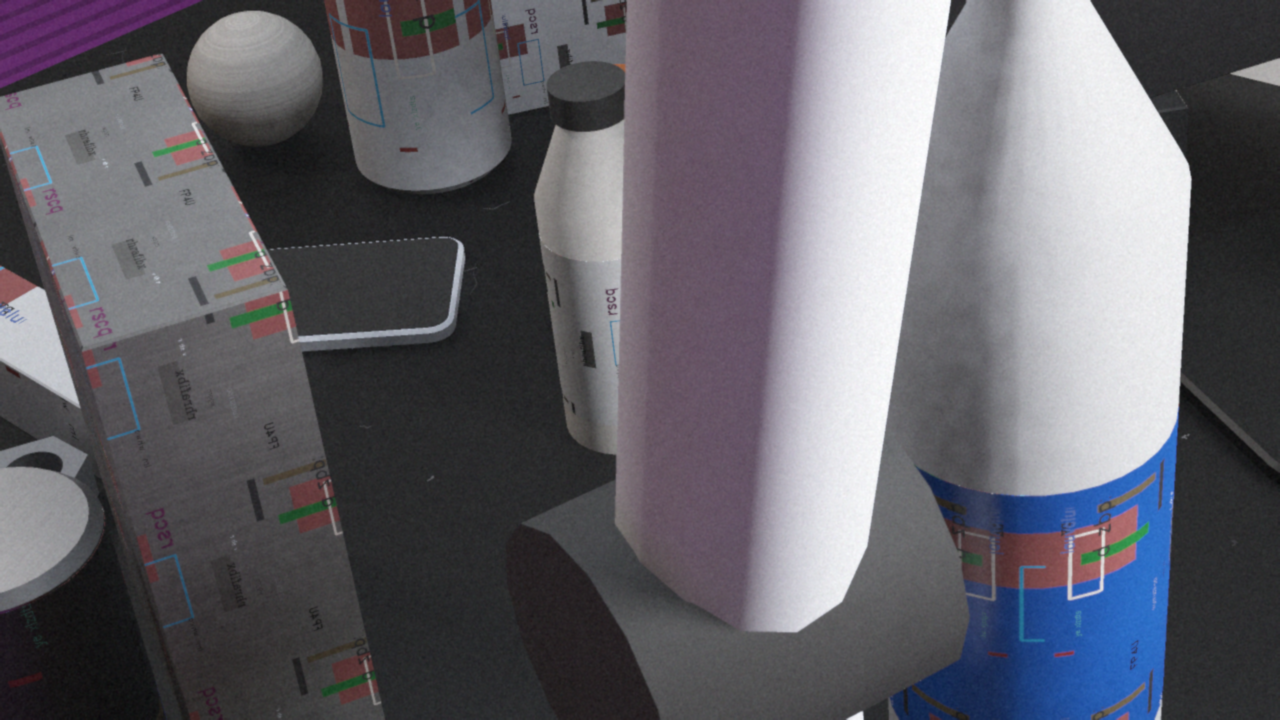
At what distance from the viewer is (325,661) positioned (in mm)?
734

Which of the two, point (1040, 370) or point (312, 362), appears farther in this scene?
point (312, 362)

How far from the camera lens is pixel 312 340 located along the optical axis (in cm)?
99.5

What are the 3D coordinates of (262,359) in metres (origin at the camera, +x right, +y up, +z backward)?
(-0.110, 0.000, -0.664)

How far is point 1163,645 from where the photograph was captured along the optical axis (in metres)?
0.712

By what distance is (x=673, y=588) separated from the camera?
0.541 m

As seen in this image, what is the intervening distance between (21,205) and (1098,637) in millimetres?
376

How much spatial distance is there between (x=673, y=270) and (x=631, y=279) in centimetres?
2.1

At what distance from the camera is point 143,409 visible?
0.657 meters

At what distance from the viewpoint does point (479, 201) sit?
3.564 ft

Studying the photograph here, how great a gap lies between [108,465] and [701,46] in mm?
367

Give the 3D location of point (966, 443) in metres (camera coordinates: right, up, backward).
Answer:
(0.091, -0.023, -0.635)

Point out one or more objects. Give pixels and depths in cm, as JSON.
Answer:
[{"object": "ball", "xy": [254, 78], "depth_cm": 110.3}]

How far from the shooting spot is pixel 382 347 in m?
0.997

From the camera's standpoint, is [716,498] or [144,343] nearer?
[716,498]

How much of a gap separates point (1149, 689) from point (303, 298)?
456 mm

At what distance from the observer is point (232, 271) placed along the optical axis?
2.178ft

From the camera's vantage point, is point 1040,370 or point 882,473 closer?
point 882,473
